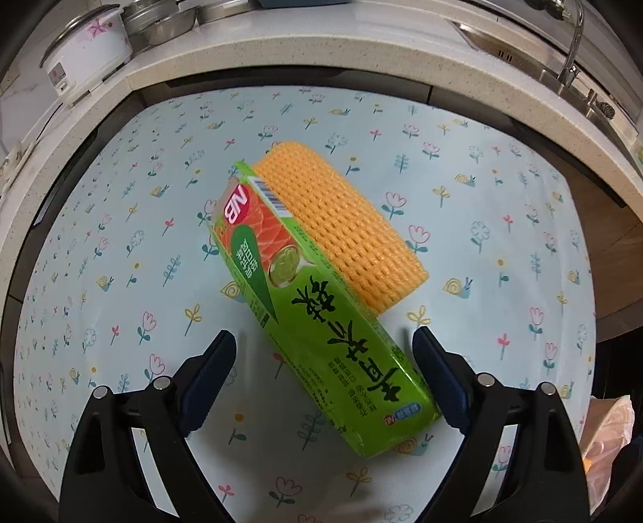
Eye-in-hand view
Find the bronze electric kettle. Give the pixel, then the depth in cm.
not in this picture
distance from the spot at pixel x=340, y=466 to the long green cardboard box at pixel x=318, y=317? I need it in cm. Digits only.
8.8
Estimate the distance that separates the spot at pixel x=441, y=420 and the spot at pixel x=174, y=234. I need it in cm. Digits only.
21.8
